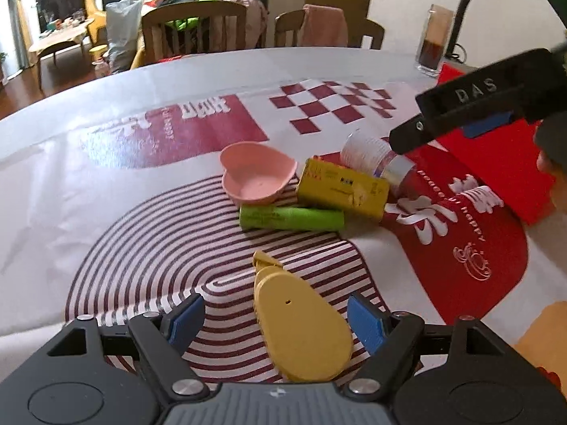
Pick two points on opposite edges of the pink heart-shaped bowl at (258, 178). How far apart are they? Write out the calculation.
Real span ≈ 6.2 cm
Opposite edges: (223, 174), (296, 169)
Span in pixels = √((296 − 223)² + (174 − 169)²) = 73 px
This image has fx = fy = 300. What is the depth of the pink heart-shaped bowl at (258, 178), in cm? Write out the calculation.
Distance = focal length × real span / span in pixels = 300 × 6.2 / 73 = 25.5 cm
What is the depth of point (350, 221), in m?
0.244
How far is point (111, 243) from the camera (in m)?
0.215
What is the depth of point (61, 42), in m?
1.952
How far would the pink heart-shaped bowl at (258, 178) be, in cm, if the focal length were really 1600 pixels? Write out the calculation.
Distance = focal length × real span / span in pixels = 1600 × 6.2 / 73 = 135.9 cm
